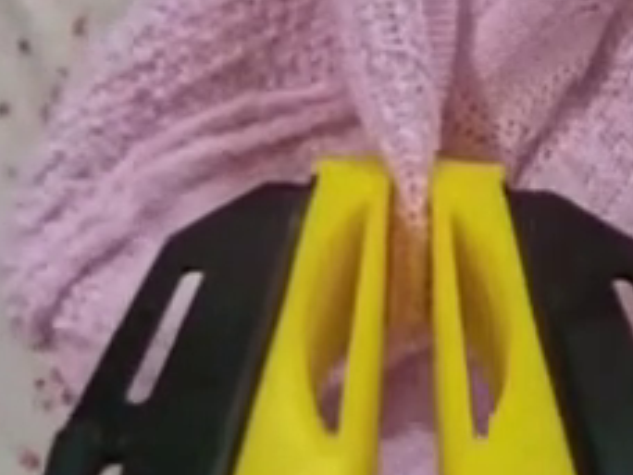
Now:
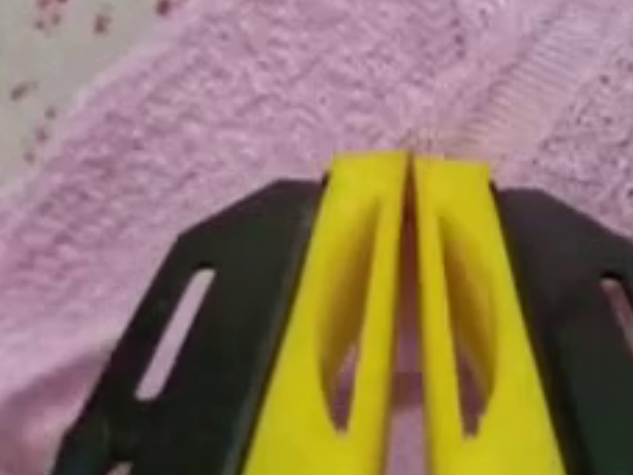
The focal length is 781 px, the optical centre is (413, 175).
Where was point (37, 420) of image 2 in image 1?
hidden
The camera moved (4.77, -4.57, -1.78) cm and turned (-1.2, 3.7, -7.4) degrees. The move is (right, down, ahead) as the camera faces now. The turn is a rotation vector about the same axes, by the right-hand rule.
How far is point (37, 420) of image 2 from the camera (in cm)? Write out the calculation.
In image 1: hidden, so can't triangulate
Depth ≈ 22.9 cm
